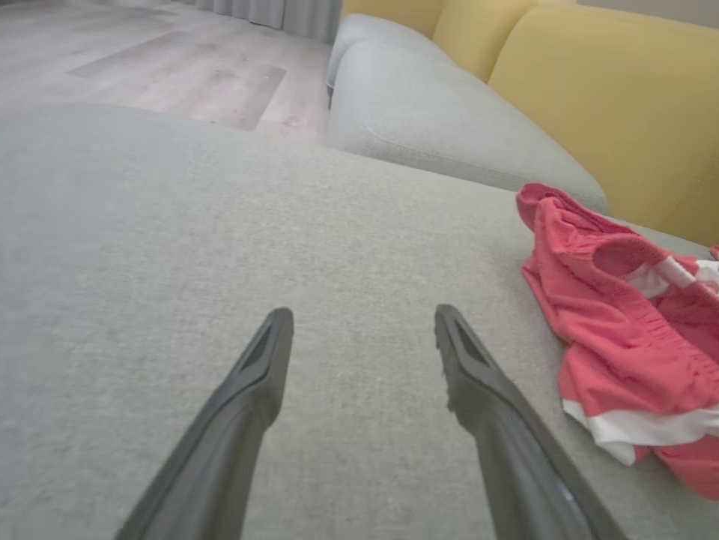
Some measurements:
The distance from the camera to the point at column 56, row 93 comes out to 1.218 m.
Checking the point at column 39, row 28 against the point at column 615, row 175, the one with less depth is the point at column 615, row 175.
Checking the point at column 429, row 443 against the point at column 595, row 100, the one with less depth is the point at column 429, row 443.
